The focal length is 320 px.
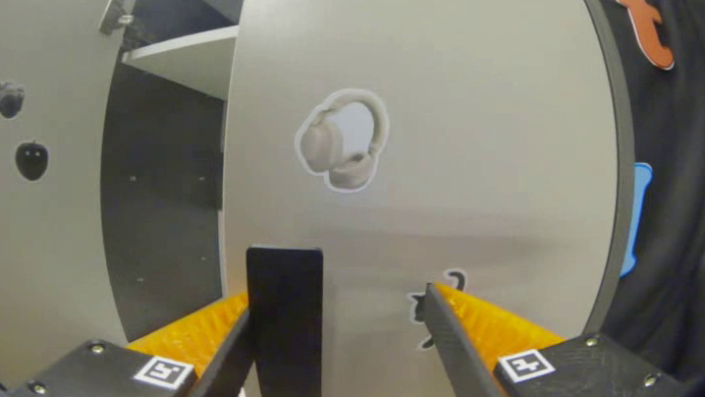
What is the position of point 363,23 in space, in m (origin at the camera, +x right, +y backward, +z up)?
(0.007, -0.155, 0.114)

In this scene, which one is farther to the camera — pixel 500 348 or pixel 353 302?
pixel 353 302

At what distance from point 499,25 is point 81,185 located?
42.7 cm

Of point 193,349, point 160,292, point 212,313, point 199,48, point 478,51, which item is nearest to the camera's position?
point 193,349

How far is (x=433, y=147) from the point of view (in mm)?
161

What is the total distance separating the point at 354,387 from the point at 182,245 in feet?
1.295

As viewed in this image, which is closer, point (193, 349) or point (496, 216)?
point (193, 349)

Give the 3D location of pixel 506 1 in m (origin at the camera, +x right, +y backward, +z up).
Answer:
(0.105, -0.150, 0.142)

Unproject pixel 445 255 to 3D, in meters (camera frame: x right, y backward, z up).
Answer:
(0.051, -0.165, -0.036)

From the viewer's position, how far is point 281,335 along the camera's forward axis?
0.135 metres

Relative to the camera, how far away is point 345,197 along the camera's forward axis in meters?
0.164

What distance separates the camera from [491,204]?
0.163m

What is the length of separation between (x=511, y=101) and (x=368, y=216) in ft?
0.363

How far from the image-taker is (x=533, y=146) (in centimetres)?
15.9

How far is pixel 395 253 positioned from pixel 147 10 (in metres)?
0.450

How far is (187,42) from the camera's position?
0.903ft

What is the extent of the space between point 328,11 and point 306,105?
0.229ft

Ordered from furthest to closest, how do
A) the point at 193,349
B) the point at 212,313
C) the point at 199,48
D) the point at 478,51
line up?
the point at 199,48
the point at 478,51
the point at 212,313
the point at 193,349

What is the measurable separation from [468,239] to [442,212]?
2.4 cm

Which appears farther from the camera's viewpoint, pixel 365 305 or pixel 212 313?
pixel 365 305

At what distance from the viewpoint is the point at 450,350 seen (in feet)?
0.369

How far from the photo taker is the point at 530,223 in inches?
6.42

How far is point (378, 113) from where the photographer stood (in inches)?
6.30
